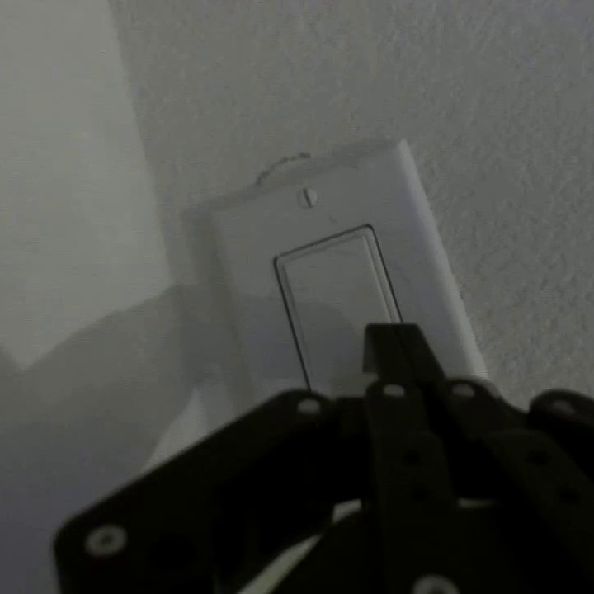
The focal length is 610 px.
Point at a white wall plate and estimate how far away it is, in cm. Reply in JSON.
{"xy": [421, 256], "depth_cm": 18.7}
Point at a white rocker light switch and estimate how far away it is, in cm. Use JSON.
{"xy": [331, 284], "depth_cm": 19.3}
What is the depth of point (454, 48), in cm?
19.3
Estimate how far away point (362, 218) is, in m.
0.193
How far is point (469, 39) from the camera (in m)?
0.192
